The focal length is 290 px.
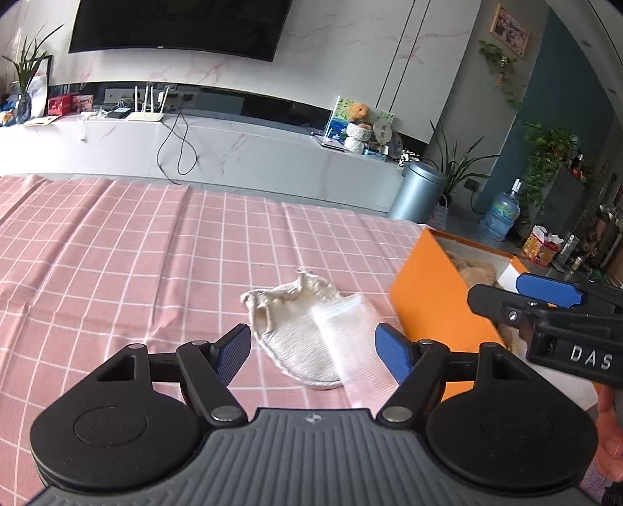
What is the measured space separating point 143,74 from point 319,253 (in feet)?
5.088

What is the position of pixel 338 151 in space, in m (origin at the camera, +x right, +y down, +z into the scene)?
(0.137, -0.592, 1.508)

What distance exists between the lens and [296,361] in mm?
276

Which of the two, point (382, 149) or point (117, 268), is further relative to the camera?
point (382, 149)

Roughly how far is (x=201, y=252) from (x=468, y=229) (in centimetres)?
219.0

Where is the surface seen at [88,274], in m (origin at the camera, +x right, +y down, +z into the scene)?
(-0.272, 0.018, 0.274)

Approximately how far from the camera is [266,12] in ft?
3.410

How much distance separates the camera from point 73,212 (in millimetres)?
344

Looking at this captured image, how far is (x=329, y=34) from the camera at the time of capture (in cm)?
125.4

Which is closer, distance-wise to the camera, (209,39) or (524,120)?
(209,39)

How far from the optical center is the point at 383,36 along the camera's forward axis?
4.260 feet

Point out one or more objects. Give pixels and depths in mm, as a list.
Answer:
- pink checked tablecloth [136,253]: 333 mm
- grey bin [417,193]: 1505 mm
- white TV bench [234,156]: 1366 mm
- cream cloth [300,331]: 305 mm
- orange box [432,308]: 314 mm
- pale folded towel [356,343]: 283 mm

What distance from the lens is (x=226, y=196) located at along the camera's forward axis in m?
0.517

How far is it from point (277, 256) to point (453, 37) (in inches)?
77.49

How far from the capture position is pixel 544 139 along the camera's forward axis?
1726mm

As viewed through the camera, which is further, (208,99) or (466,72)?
(466,72)

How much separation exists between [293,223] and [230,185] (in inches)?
42.67

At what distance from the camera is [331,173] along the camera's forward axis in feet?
5.080
